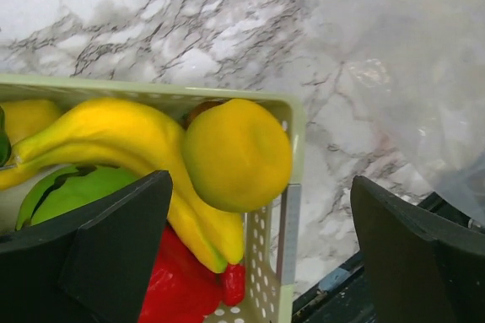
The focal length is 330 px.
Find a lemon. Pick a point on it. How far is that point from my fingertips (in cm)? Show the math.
Where the fingertips would meet: at (258, 184), depth ~ 14.9 cm
Lemon: at (238, 155), depth ~ 18.7 cm
Forward = object depth - fingertip depth = 18.7 - 14.9 = 3.8 cm
Right of the fingertips ~ -1.3 cm
Down from the fingertips ~ -1.1 cm
Straight-line distance = sqrt(forward**2 + right**2 + down**2) = sqrt(3.8**2 + (-1.3)**2 + (-1.1)**2) = 4.2 cm
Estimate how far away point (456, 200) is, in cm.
41.2
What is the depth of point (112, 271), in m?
0.096
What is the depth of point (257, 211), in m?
0.292
